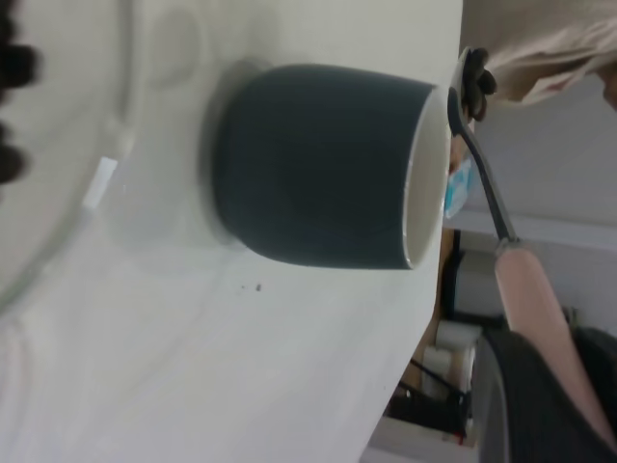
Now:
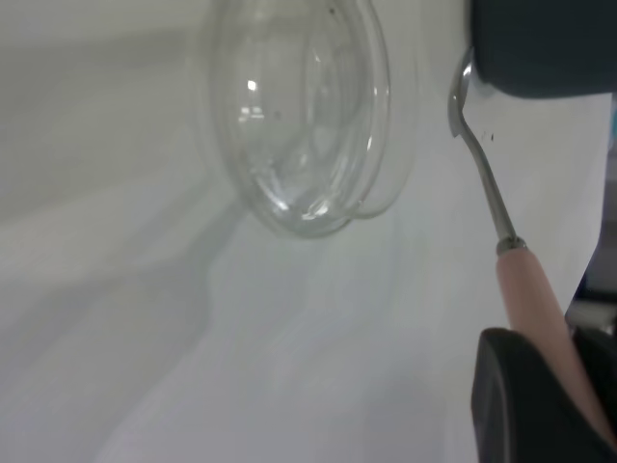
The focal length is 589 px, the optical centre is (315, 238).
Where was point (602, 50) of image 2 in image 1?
[340, 236]
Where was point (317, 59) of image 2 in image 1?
out of view
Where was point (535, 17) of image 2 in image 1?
[268, 189]
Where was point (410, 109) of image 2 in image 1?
[86, 310]
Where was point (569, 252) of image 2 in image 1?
[388, 344]
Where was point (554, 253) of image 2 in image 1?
[366, 355]
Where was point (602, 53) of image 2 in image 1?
[341, 238]
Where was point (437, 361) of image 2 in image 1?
out of view
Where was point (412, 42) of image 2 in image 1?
[84, 231]
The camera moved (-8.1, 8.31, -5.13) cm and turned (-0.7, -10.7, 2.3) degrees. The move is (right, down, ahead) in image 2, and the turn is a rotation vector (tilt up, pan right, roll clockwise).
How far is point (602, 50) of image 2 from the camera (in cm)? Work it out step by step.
In image 1: (340, 236)
Lens distortion: small
Corrected for the turn = (340, 236) rotated by (0.7, 10.7, -2.3) degrees = (452, 225)
Shift in y = 225 − 50 = 175 px
Pixels from centre = 225 − 238 = -13 px
Depth = (focal length × move down − pixels from centre × move ahead) / shift = (589 × 8.31 − (-13) × (-5.13)) / 175 = (4894.59 − 66.69) / 175 = 4827.9 / 175 = 27.6 cm
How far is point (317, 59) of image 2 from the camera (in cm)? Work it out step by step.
In image 1: out of view, so can't triangulate
Depth ≈ 19.7 cm
